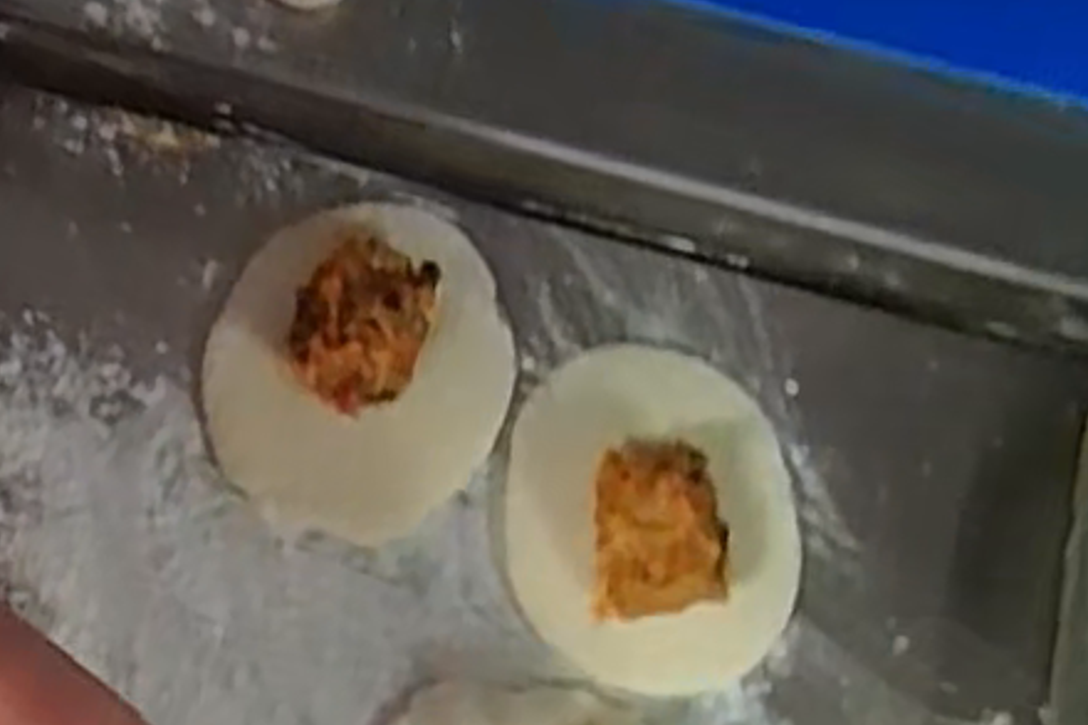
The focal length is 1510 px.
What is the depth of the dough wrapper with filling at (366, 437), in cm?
44.4
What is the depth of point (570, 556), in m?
0.415
